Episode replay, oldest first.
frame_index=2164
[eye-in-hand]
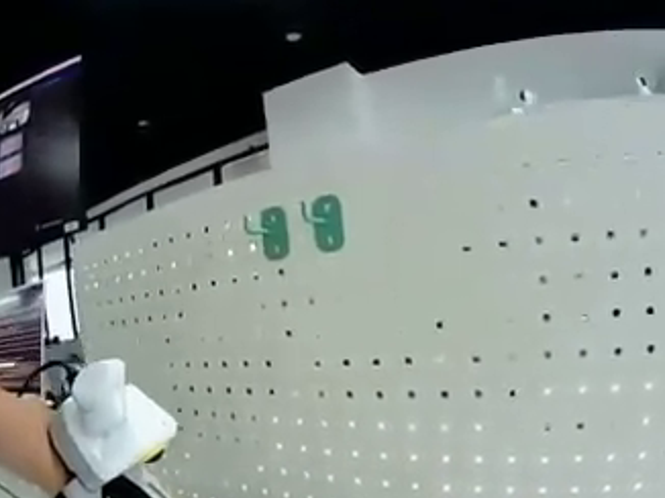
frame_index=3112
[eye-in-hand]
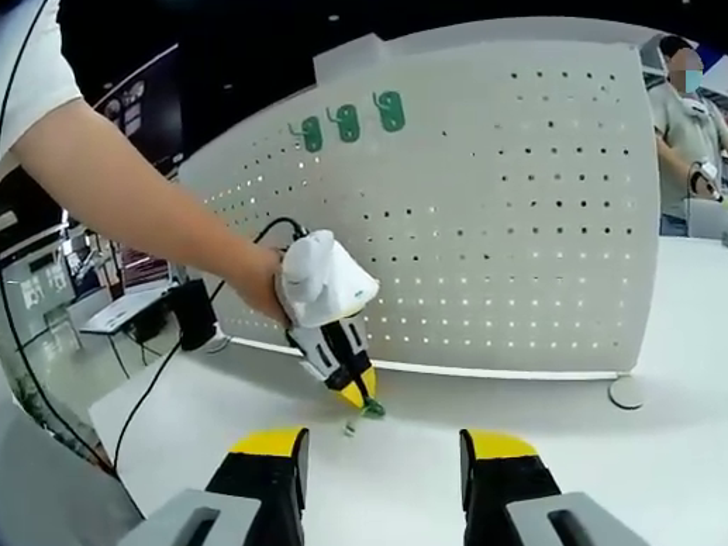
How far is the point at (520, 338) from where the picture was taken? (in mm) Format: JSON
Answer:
{"value_mm": 295}
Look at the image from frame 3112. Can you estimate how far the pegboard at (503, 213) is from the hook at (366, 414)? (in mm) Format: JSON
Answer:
{"value_mm": 262}
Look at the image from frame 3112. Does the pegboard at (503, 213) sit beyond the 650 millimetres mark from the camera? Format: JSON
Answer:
{"value": false}
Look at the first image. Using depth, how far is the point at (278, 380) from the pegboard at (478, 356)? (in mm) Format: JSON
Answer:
{"value_mm": 173}
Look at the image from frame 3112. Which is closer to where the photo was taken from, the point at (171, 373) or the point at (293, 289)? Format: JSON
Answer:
{"value": "point at (293, 289)"}
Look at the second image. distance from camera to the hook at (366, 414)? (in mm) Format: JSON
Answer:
{"value_mm": 312}
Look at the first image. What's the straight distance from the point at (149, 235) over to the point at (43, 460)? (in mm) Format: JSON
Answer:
{"value_mm": 268}
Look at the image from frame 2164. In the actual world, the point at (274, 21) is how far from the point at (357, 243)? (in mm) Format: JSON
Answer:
{"value_mm": 2750}
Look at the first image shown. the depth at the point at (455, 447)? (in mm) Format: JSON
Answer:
{"value_mm": 289}
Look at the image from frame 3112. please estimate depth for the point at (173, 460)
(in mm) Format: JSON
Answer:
{"value_mm": 258}
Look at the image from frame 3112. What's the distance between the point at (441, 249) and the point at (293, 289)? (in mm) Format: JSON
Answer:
{"value_mm": 161}
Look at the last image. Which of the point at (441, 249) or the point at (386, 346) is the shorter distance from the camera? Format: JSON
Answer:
{"value": "point at (441, 249)"}
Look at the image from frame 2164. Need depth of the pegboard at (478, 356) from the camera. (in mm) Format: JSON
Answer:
{"value_mm": 286}
